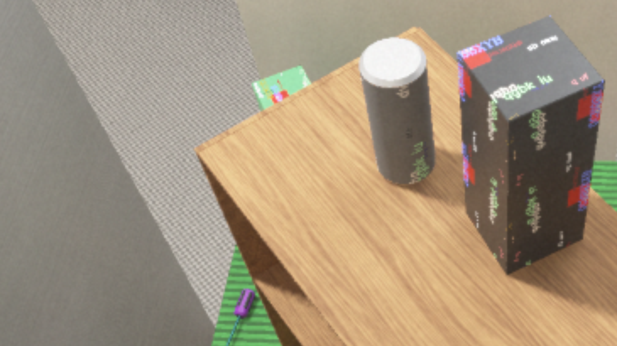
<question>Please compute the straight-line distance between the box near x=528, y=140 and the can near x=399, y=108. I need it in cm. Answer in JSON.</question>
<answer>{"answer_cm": 14.3}</answer>
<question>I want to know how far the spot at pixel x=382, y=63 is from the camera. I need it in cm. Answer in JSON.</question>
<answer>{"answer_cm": 71.2}</answer>
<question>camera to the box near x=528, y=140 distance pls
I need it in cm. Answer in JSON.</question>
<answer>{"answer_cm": 60.1}</answer>
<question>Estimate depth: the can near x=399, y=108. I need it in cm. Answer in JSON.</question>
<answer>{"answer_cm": 72.0}</answer>
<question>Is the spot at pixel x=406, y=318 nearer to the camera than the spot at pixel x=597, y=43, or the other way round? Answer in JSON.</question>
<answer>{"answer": "spot at pixel x=406, y=318"}</answer>
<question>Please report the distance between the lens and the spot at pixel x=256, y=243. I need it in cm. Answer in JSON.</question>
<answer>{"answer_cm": 100.4}</answer>
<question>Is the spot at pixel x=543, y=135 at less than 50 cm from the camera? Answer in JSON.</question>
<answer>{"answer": false}</answer>
